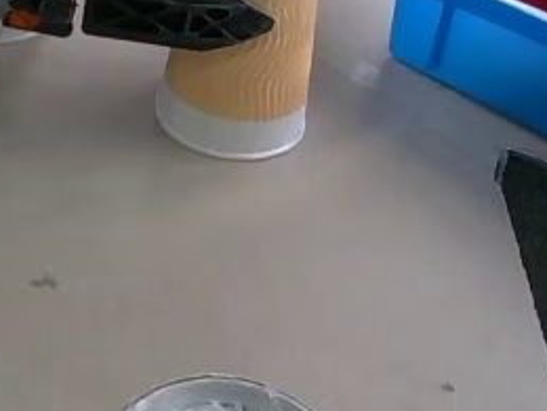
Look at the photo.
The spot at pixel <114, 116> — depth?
386 mm

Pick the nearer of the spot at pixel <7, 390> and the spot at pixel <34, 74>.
the spot at pixel <7, 390>

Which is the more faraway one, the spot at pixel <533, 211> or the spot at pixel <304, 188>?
the spot at pixel <304, 188>

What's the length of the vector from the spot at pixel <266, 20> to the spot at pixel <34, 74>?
131 mm

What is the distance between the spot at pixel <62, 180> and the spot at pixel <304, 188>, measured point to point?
105 mm

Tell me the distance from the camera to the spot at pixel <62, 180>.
345 mm

